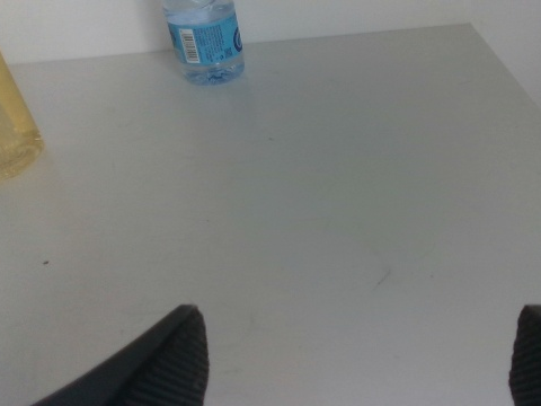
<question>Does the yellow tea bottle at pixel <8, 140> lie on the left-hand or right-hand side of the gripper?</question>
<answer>left</answer>
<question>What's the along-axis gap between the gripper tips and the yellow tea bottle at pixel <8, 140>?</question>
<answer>30.2 centimeters</answer>
